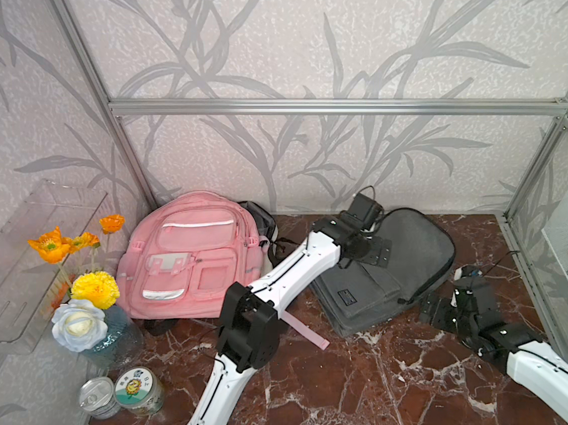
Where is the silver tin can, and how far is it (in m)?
(97, 395), 0.809 m
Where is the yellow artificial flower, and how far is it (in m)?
(100, 287), 0.683 m
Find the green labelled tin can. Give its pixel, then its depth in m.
(139, 389), 0.786 m
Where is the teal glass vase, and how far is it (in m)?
(124, 337), 0.859 m
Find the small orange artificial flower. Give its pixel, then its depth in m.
(112, 223), 0.751 m
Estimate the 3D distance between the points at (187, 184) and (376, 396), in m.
0.84
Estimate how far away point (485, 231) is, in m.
1.19
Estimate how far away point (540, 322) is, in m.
0.98
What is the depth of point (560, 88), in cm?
94.4
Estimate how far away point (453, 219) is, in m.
1.22
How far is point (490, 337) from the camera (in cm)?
59.9
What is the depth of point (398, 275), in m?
1.03
